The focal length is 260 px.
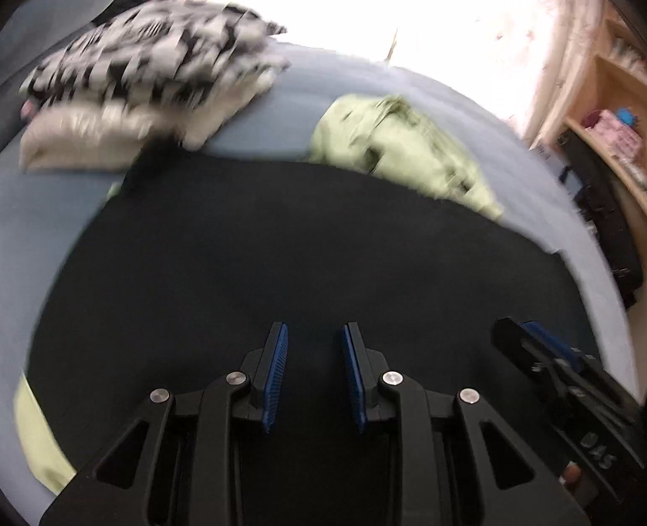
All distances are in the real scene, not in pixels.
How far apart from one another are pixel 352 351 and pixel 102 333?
0.133 metres

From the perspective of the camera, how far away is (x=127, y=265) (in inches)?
5.05

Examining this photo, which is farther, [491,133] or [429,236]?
[491,133]

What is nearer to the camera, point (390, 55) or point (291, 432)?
point (291, 432)

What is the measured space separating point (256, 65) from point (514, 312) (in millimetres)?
358

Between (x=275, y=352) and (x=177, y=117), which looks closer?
(x=275, y=352)

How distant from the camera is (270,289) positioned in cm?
14.0

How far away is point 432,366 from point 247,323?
105 millimetres

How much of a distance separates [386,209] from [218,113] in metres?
0.207

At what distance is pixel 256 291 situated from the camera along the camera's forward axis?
0.138m

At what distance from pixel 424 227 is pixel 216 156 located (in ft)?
0.614

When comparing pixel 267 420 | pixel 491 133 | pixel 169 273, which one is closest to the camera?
pixel 267 420

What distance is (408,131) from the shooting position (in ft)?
1.138

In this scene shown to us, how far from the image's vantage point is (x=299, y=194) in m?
0.189

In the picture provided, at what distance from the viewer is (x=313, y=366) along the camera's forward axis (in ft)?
0.392

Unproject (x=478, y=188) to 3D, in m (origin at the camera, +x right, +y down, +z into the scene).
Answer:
(0.213, -0.102, 0.299)

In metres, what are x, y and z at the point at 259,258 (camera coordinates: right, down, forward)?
(-0.038, -0.002, 0.150)

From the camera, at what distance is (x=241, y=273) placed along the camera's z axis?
0.142m

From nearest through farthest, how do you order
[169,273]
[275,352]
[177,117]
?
[275,352] < [169,273] < [177,117]

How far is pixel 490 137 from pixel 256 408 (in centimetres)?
76.5

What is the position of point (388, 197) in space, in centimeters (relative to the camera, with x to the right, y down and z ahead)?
(5.4, -5.4, 20.5)

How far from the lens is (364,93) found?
44.0 cm

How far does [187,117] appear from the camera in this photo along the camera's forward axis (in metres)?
0.193
